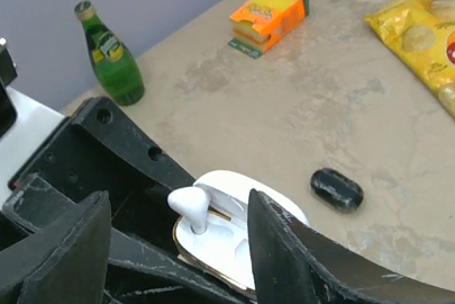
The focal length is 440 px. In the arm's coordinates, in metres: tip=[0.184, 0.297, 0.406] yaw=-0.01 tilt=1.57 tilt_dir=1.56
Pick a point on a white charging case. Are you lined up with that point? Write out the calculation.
White charging case: at (219, 251)
Going straight down, the gripper lands at: (209, 259)
Error right in the picture ≈ 0.004 m
Error up in the picture ≈ 0.003 m
Picture right, in the arm's axes = (cos(yaw), sin(yaw)) = (cos(-0.01), sin(-0.01)) = (1.000, -0.010)
Picture up, in the arm's axes = (-sin(yaw), cos(yaw)) = (0.010, 1.000)
Move = error right × picture right + error up × picture up = 0.004 × (1.000, -0.010) + 0.003 × (0.010, 1.000) = (0.004, 0.003) m
New position = tip + move = (0.184, 0.297) + (0.004, 0.003) = (0.188, 0.300) m
Distance to move = √(0.004² + 0.003²) = 0.005 m
Lined up (within 0.02 m)? 0.005 < 0.02, so yes
